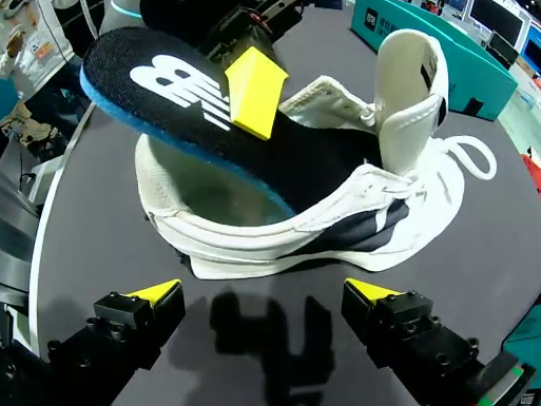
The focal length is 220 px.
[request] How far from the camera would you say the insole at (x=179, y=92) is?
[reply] 2.6 in, roughly.
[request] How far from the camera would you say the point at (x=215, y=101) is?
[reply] 3.1 in, roughly.
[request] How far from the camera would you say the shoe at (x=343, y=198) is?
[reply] 3.9 in, roughly.
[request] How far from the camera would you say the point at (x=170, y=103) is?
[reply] 2.4 in, roughly.
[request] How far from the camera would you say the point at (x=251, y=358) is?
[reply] 5.9 in, roughly.
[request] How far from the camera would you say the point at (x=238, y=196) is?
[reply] 4.8 in, roughly.
